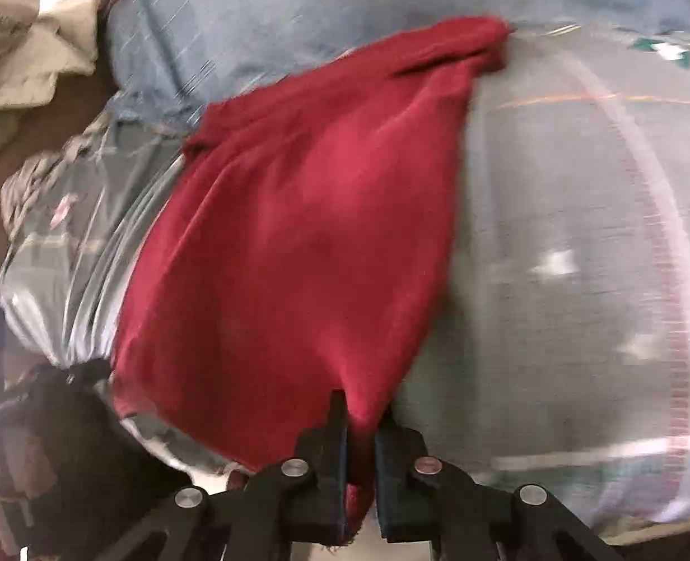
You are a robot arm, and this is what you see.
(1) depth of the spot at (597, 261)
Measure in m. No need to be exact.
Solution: Looks like 0.12 meters.
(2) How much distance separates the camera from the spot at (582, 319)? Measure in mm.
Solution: About 115 millimeters from the camera.
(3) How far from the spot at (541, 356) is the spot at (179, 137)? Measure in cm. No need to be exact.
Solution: 68 centimeters
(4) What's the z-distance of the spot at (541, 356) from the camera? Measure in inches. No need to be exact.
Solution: Roughly 5 inches.
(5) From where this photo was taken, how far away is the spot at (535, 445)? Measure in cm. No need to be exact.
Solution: It's about 10 centimeters away.
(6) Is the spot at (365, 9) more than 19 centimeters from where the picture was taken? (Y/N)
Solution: Y
